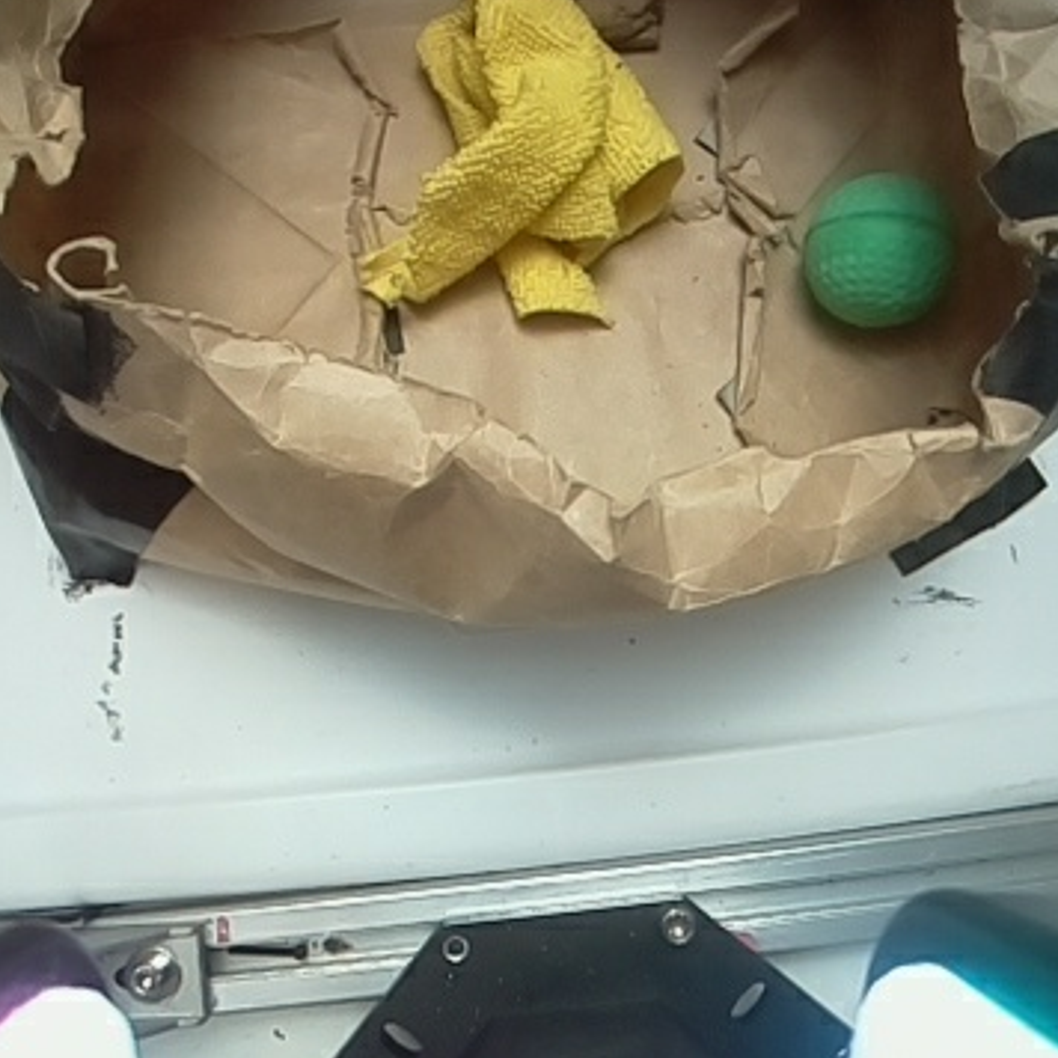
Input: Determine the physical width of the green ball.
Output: Approx. 3.9 centimetres
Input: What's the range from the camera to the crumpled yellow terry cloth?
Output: Approx. 23.9 centimetres
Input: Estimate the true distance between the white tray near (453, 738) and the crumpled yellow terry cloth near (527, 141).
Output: Approx. 15.6 centimetres
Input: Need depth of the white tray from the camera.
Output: Approx. 27.5 centimetres
